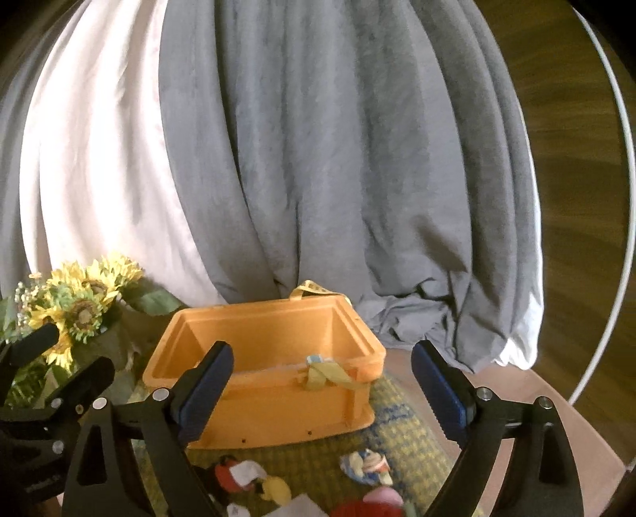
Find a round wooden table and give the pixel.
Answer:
(565, 402)

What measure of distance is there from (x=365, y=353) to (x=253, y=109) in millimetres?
389

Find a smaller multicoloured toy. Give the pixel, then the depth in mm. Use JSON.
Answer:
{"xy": [366, 463], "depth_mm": 226}

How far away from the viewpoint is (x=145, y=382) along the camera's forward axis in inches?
7.99

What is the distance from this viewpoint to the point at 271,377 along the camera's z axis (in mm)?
237

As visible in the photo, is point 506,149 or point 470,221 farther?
point 470,221

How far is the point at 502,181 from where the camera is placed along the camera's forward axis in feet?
0.928

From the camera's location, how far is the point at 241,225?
37.6 cm

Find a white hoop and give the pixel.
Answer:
[632,199]

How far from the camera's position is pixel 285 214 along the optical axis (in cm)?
40.6

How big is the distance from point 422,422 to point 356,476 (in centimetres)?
14.7

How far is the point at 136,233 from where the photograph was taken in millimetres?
352

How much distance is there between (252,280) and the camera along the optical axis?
431 millimetres

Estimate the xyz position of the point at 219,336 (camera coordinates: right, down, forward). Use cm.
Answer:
(-17.6, 10.8, 38.8)

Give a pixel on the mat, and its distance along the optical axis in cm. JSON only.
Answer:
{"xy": [402, 434], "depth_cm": 28.8}

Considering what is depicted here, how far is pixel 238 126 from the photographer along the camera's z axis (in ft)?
1.068

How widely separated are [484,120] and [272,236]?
41.0 centimetres

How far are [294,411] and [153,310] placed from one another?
0.290 m

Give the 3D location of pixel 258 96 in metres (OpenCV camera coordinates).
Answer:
(-0.099, -0.279, 0.304)
